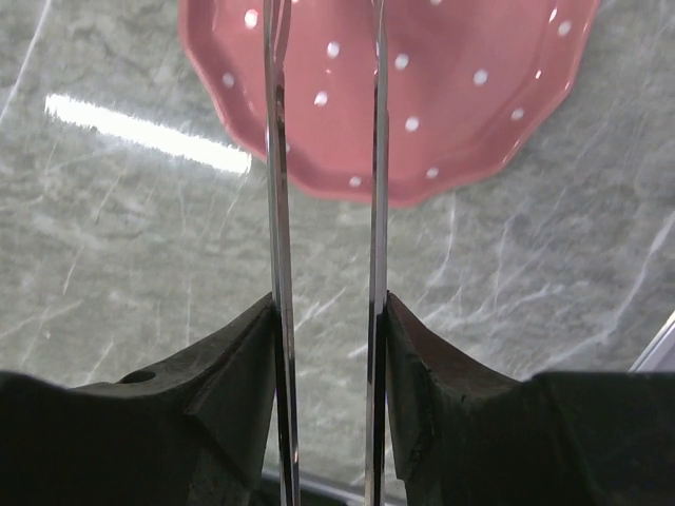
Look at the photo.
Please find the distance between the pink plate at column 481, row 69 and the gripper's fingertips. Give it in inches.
5.8
